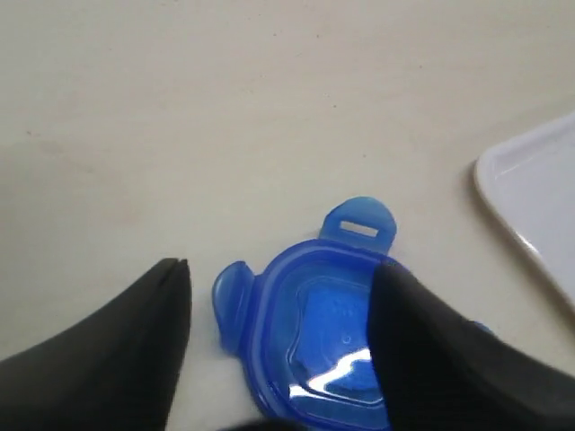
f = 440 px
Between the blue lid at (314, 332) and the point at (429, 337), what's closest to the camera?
The point at (429, 337).
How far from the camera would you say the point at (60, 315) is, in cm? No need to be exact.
17 centimeters.
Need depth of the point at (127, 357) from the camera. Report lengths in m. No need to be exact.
0.08 meters.
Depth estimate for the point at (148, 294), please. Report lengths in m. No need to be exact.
0.09 meters.
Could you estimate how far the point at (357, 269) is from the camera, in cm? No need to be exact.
20 centimeters.
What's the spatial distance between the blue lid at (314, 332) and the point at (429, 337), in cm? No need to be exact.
10 centimeters.
